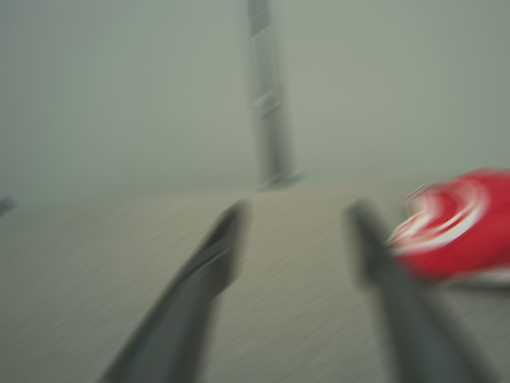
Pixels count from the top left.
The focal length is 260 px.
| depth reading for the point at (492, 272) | 7.6in |
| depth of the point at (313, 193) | 16.1in |
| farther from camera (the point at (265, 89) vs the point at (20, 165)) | the point at (20, 165) |
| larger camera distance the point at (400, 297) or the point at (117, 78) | the point at (117, 78) |
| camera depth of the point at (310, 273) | 9.8in |
